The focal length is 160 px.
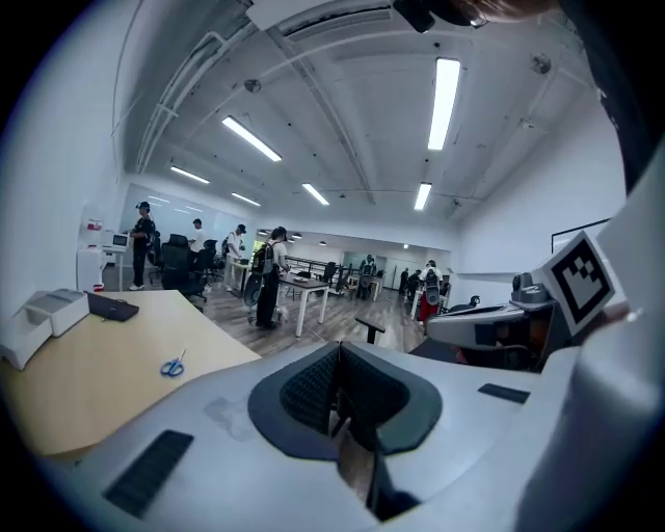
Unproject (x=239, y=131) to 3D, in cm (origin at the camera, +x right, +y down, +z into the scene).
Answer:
(-138.0, -191.2, 162.6)

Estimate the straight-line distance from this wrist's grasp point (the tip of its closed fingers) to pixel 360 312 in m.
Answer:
3.849

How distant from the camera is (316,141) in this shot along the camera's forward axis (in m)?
2.766

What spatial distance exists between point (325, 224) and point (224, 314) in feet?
13.527

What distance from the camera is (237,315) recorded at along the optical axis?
2.219m

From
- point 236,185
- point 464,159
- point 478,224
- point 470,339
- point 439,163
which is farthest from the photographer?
point 236,185

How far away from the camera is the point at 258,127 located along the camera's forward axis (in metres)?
2.373

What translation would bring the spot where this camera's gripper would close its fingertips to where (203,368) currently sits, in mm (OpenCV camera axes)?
(-413, 260, 231)

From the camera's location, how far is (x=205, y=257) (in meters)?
2.142

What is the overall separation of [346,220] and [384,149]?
9.141 ft

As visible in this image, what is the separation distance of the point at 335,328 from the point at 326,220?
3833 millimetres

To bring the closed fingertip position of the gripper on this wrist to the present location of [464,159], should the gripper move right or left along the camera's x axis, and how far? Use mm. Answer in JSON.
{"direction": "right", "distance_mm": 2222}

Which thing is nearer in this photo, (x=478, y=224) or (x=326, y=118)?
(x=326, y=118)

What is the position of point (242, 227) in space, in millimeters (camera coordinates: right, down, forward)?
(-2152, -881, 3255)

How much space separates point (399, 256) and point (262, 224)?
5422 mm

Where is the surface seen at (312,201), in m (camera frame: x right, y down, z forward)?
(-0.885, -2.361, 5.501)

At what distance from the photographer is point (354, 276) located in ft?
17.274

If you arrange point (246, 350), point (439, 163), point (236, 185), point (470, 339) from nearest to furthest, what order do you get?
point (470, 339) → point (246, 350) → point (439, 163) → point (236, 185)

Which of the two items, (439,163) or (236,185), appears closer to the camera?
(439,163)

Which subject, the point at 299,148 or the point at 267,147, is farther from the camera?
the point at 299,148

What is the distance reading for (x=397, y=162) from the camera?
9.082 ft

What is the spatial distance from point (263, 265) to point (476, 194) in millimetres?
4421

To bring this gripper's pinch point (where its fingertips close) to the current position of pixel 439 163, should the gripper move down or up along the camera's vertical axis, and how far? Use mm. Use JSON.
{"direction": "up", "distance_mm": 1993}

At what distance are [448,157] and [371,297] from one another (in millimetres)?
4628

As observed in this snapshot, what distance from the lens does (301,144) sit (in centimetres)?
291.3

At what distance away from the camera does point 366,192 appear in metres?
4.252

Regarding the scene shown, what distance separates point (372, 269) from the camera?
16.813ft
